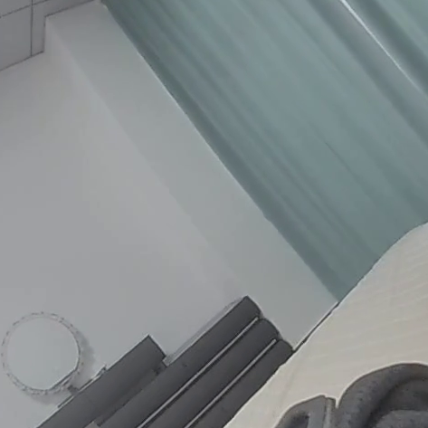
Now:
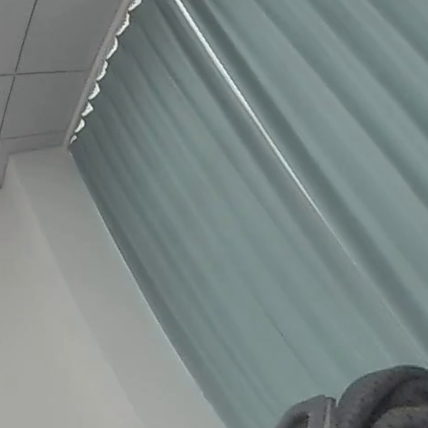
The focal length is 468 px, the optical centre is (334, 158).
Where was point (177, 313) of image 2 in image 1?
[231, 141]
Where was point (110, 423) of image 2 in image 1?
[182, 253]
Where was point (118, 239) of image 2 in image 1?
[165, 80]
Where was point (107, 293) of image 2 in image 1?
[162, 132]
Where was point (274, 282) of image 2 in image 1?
[321, 98]
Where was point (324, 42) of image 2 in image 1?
out of view
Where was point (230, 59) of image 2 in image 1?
out of view
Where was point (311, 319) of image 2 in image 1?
[360, 130]
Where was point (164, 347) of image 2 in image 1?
[222, 176]
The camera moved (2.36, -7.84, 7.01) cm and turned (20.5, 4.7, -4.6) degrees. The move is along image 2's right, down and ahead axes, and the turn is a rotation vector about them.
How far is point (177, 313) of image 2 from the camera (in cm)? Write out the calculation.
Same point in image 1: (231, 141)
Lens distortion: too large to triangulate
Depth by eye ~ 273.8 cm
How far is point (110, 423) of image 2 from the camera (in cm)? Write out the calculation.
Same point in image 1: (182, 253)
Lens distortion: too large to triangulate
Depth by eye ~ 251.7 cm
